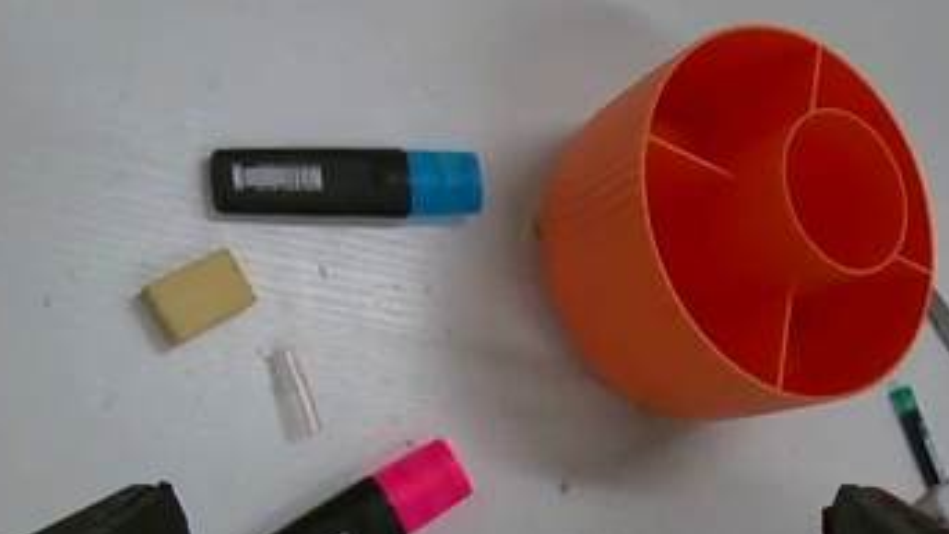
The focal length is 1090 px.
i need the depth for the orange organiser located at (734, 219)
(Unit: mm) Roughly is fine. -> Roughly 394 mm from the viewpoint.
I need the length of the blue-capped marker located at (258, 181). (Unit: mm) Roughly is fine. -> I make the blue-capped marker located at (258, 181) about 103 mm.
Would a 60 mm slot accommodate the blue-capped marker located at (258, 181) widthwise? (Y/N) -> Y
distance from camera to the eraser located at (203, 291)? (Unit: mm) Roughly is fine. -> Close to 372 mm.
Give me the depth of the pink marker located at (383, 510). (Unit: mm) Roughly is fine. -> About 388 mm from the camera.
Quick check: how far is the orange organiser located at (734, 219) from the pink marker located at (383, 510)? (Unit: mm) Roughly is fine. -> 165 mm
